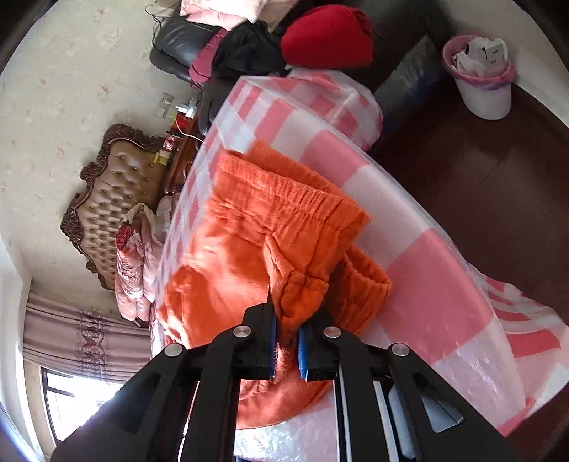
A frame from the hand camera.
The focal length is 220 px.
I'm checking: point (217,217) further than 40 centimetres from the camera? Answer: no
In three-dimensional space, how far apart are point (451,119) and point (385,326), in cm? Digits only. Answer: 79.5
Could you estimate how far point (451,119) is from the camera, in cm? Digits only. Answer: 50.6
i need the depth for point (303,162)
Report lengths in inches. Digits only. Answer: 6.4
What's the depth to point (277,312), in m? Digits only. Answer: 0.092
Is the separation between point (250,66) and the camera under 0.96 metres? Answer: yes
